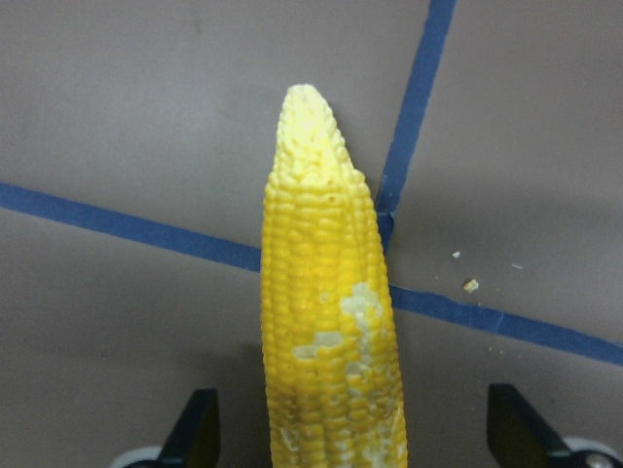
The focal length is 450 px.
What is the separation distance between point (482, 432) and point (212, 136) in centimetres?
16.9

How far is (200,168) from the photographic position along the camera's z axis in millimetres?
183

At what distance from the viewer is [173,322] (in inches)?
7.46

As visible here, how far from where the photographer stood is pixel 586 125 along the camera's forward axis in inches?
7.09

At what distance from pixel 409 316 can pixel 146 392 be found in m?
0.12

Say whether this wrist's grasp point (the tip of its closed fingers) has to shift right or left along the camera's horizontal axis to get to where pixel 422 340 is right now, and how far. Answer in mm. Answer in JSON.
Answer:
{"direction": "right", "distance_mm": 33}

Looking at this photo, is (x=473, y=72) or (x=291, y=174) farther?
(x=473, y=72)

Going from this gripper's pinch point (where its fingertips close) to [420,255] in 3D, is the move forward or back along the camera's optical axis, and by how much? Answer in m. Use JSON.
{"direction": "forward", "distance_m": 0.026}

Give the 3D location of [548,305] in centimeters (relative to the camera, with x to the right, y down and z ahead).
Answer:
(9.8, 2.9, 18.8)

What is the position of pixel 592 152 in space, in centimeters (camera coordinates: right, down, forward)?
(11.2, -3.3, 18.1)

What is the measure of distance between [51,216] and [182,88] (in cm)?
7.5

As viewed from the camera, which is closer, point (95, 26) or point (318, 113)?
point (318, 113)

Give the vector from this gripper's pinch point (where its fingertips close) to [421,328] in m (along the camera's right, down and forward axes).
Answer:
(0.032, -0.019, 0.029)

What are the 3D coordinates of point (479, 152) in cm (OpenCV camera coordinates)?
(6.6, -3.3, 18.1)

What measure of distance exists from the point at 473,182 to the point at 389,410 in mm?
94

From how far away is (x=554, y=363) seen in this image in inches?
7.52

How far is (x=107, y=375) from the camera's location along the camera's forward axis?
0.19 meters

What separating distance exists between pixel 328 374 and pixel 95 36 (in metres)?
0.16

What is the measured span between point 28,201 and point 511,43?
0.20 metres

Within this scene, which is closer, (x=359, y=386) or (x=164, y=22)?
(x=359, y=386)

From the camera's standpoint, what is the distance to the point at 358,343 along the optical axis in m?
0.14

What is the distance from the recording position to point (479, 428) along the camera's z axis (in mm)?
194

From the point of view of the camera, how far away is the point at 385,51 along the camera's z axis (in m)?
0.18

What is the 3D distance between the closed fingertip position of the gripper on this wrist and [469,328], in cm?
6.3

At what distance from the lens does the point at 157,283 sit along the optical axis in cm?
18.8
